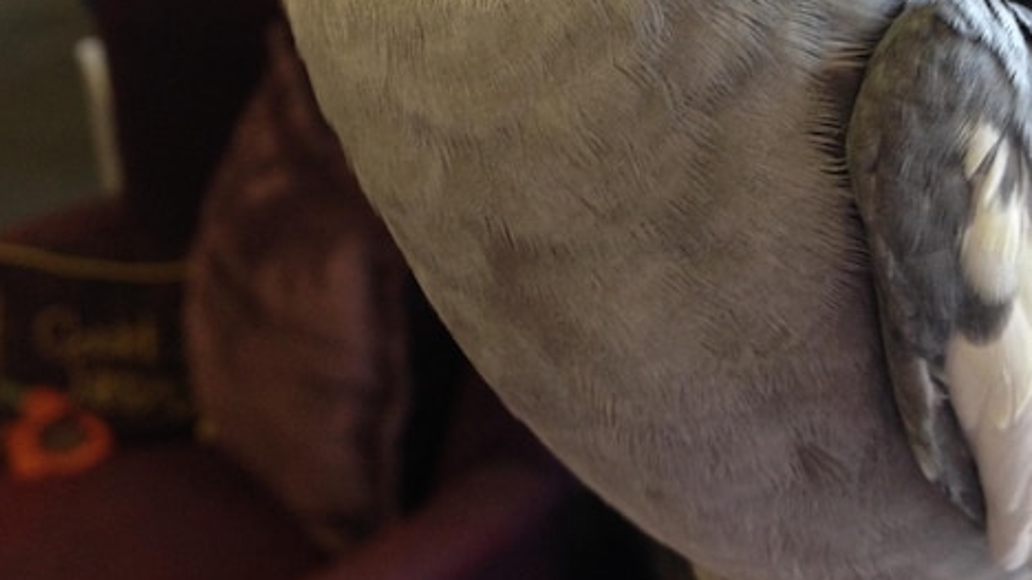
Prompt: What's the range from the camera to the chair cushion near (x=301, y=316), in centimetres?
Response: 166

Prompt: Is the spot at (x=336, y=296) at a shallower depth than the spot at (x=1022, y=413)? Return a boolean.
Response: false

Prompt: Does the gap between the lens and the spot at (x=486, y=208) exceed 200 centimeters? Return a boolean.
Response: false

Prompt: Calculate the distance from the chair cushion near (x=301, y=316) to the spot at (x=953, y=9). Use centimetres.
Response: 94

Prompt: What's the range from the camera to the spot at (x=953, y=9), in centimetres?
Response: 81

